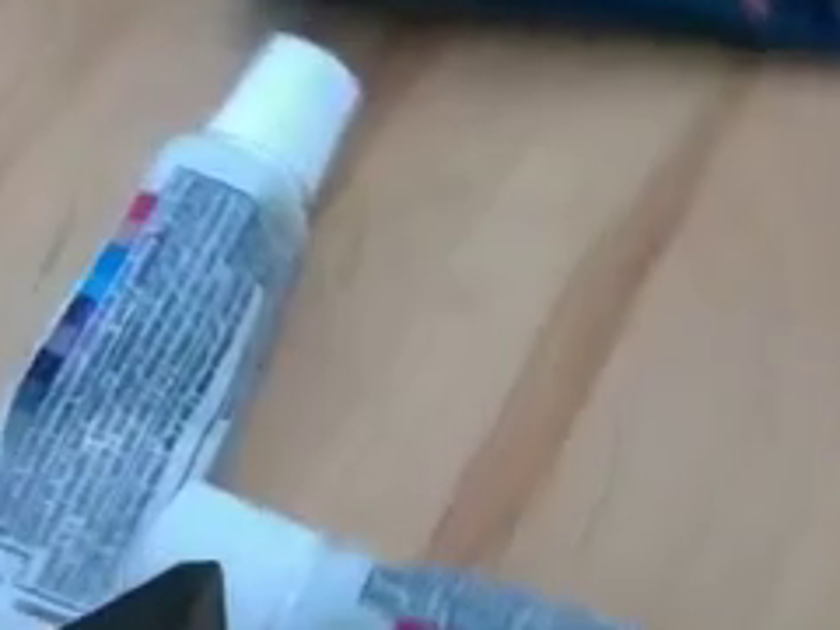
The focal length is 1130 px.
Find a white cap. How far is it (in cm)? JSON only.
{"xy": [285, 113], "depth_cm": 15.8}
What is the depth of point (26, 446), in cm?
14.1
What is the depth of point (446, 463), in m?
0.156
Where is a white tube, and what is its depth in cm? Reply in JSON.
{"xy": [106, 428], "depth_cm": 14.0}
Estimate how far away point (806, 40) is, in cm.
18.6
